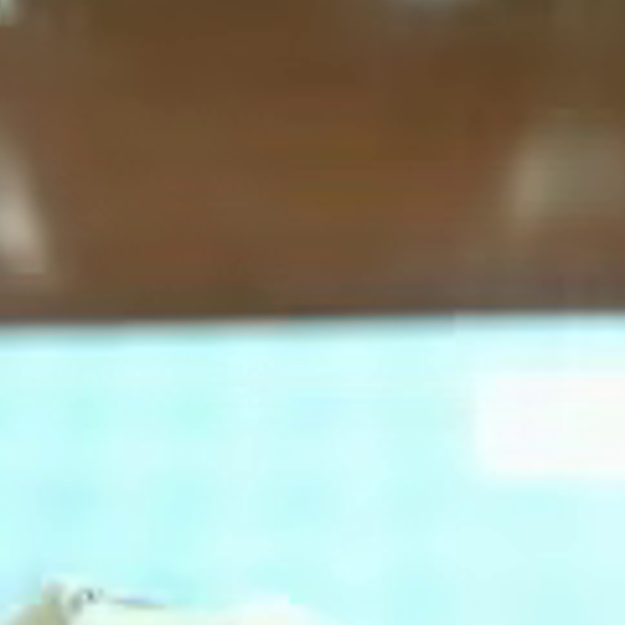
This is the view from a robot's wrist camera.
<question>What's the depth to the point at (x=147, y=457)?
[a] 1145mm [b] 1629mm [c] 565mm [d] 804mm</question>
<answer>d</answer>
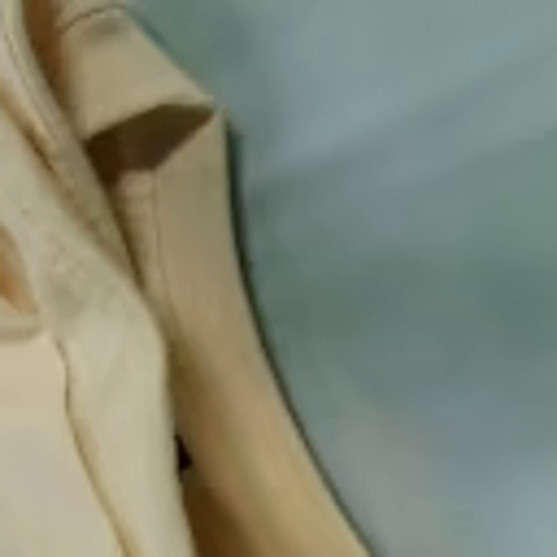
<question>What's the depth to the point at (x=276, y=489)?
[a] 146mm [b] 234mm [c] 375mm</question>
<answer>b</answer>
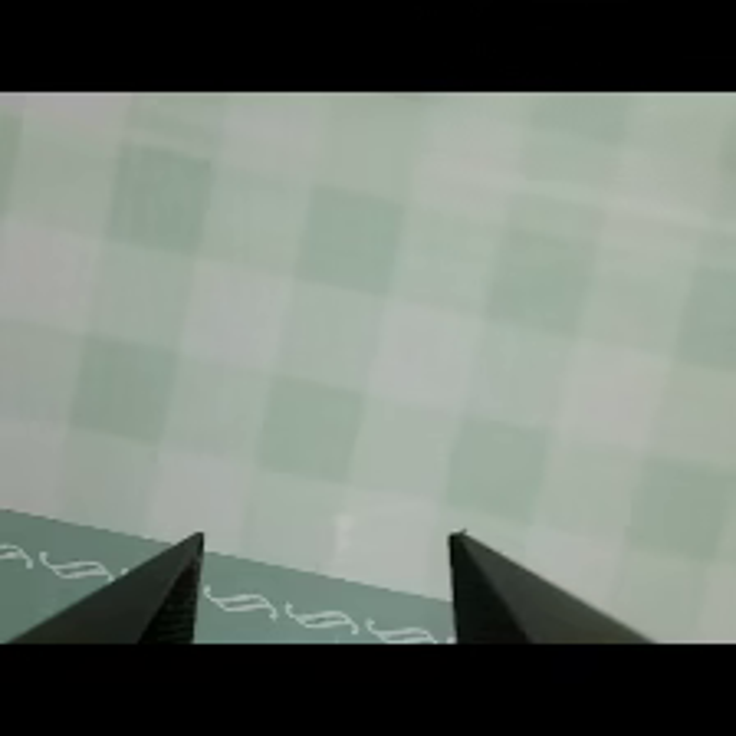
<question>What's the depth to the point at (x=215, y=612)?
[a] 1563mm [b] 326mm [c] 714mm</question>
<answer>b</answer>
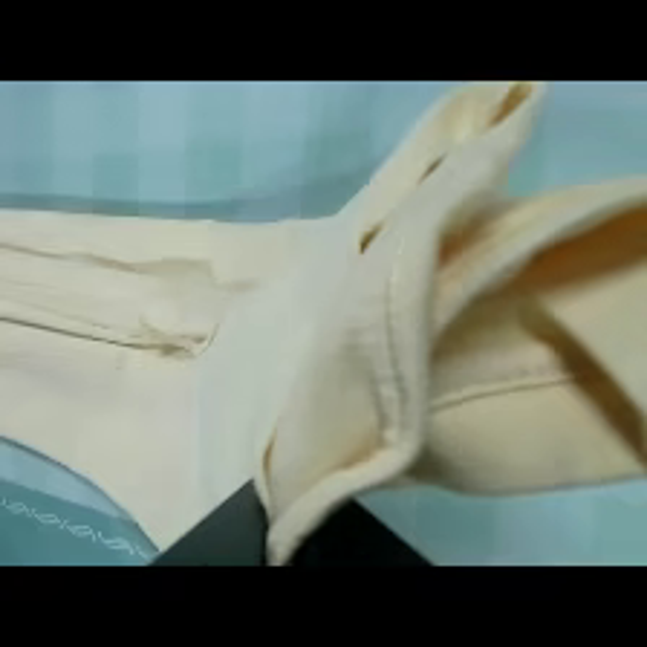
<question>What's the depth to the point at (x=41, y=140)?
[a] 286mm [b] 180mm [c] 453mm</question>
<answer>c</answer>
